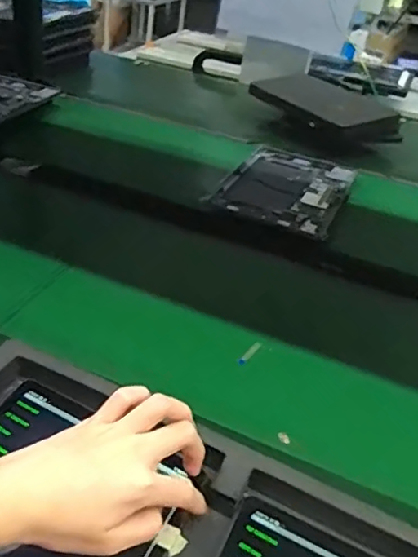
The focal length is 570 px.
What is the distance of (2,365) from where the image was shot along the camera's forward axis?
452 mm

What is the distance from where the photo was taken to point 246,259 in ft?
2.430

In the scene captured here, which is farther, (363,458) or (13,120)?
(13,120)

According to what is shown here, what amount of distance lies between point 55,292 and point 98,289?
0.047m

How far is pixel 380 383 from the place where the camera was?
22.61 inches

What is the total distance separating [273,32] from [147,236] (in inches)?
28.10

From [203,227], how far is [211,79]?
0.766 meters

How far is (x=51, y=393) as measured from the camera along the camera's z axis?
0.462 meters

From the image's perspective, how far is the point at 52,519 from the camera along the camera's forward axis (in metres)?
0.317

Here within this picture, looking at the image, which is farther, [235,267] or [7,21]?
[7,21]

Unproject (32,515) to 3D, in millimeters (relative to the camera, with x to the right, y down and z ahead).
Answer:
(-97, 130, 313)

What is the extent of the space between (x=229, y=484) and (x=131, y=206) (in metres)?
0.471

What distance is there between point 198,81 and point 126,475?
1.249m

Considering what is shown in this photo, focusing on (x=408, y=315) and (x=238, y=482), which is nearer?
(x=238, y=482)

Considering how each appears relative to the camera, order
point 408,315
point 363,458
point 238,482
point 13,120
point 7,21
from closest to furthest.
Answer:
point 238,482 < point 363,458 < point 408,315 < point 13,120 < point 7,21

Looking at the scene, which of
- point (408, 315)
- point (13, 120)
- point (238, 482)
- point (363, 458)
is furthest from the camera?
point (13, 120)

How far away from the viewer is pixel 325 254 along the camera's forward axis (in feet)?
2.385

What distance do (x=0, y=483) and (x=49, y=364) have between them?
0.162 metres

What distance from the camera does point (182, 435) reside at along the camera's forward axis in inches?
14.29

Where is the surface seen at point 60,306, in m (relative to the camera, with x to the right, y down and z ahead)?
(-0.157, 0.029, 0.596)

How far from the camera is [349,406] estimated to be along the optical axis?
1.876ft

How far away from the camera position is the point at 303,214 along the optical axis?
790 mm

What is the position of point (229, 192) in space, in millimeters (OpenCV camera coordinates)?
(28, -125, 832)
